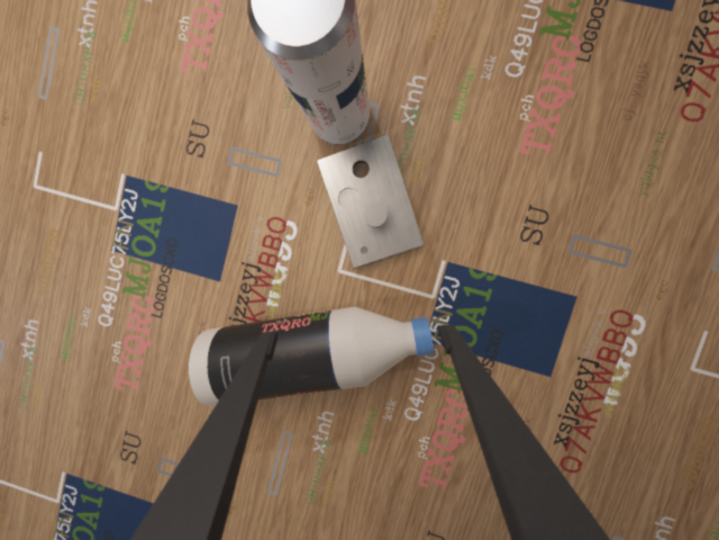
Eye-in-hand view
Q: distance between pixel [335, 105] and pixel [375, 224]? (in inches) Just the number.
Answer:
4
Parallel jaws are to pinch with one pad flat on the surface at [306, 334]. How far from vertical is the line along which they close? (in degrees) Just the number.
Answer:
41
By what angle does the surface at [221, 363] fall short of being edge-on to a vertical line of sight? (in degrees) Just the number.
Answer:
73
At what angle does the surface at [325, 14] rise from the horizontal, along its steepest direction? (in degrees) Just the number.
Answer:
0
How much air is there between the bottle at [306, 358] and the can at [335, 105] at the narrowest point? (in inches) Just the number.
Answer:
6
